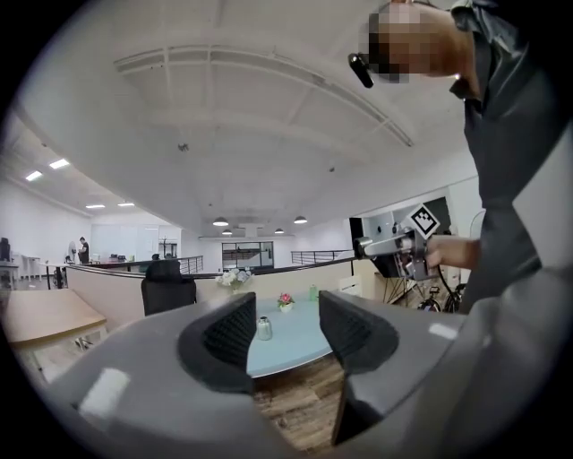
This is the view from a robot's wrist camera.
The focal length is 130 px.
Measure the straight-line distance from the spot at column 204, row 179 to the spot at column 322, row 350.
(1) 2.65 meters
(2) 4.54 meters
(2)
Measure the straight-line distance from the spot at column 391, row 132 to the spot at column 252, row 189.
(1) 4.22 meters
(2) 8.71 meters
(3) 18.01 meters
(1)
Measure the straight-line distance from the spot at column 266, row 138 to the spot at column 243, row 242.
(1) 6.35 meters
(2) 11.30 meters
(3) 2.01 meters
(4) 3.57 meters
(1)
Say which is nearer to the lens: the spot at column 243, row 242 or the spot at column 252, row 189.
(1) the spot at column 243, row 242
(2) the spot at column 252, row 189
(2)
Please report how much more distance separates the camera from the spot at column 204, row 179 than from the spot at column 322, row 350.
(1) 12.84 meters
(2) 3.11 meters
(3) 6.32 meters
(2)
